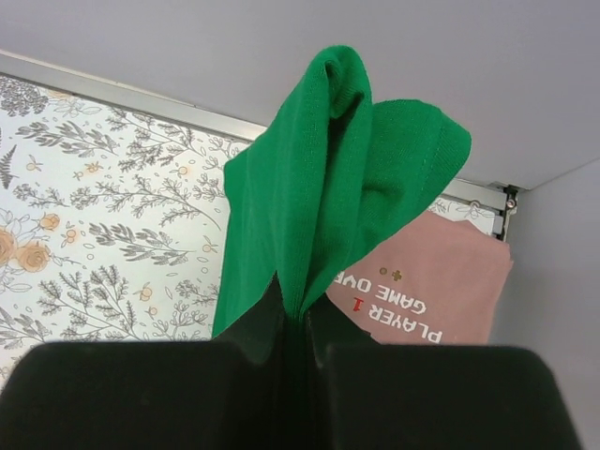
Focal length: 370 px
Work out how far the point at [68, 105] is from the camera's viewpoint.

40.4 centimeters.

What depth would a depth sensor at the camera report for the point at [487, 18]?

21.4 centimeters.

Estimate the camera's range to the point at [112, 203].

38.6 centimeters.

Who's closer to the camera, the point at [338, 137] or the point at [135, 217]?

The point at [338, 137].

